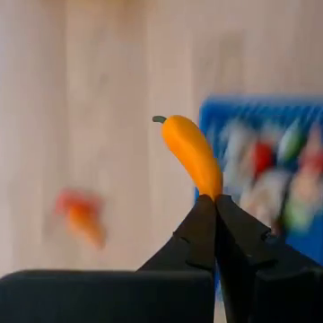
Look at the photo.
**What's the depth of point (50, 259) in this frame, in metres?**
Maybe 0.343 m.

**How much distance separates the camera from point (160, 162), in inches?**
Roughly 11.2 in.

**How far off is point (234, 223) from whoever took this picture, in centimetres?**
8.0 cm from the camera.

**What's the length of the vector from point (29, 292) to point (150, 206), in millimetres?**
~256 mm

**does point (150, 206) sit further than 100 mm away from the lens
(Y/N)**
Y.

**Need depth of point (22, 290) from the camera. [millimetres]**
Around 36 mm.

